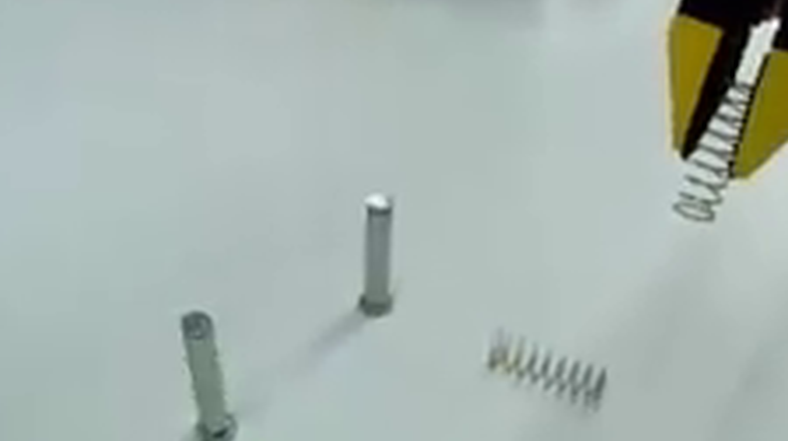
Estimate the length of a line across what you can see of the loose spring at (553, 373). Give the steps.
Physical span ≈ 5.5 cm
Endpoints: (488, 350), (603, 392)
Span in pixels = √((603 − 488)² + (392 − 350)²) = 122 px
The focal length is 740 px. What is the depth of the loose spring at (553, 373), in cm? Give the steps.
Depth = focal length × physical span ÷ span in pixels = 740 × 5.5 ÷ 122 = 33.4 cm
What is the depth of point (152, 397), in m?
0.28
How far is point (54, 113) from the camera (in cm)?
47.3
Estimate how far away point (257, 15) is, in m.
0.68
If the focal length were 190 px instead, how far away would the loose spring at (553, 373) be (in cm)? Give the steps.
Depth = focal length × physical span ÷ span in pixels = 190 × 5.5 ÷ 122 = 8.6 cm
